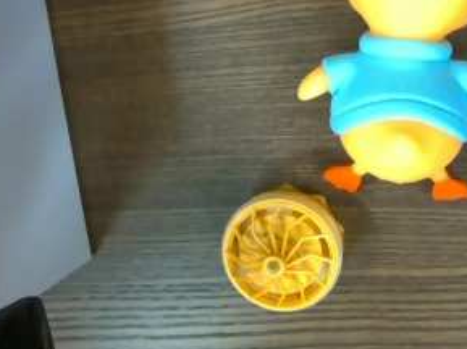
If only the left half of the picture were kept, would the yellow duck be cropped out?
a. yes
b. no

a

A speaker who always confuses left and right asks for 'the left one' of the yellow toy wheel and the yellow duck in this picture. Which do they actually want, the yellow duck or the yellow toy wheel?
a. the yellow toy wheel
b. the yellow duck

b

Taking image rows numbered from the top, is the row of the yellow toy wheel minus the row of the yellow duck negative or positive?
a. positive
b. negative

a

